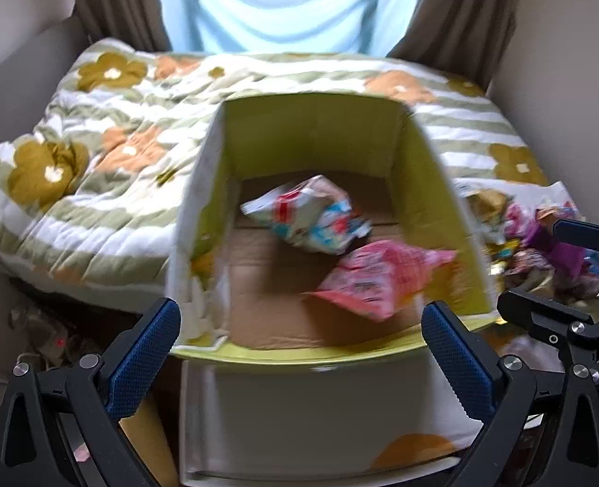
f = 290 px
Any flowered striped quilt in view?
yes

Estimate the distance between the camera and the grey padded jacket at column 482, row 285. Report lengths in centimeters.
grey padded jacket not found

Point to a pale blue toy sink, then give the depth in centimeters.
can't see any pale blue toy sink

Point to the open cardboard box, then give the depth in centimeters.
column 312, row 134, 37.6 cm

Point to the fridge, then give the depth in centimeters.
fridge not found

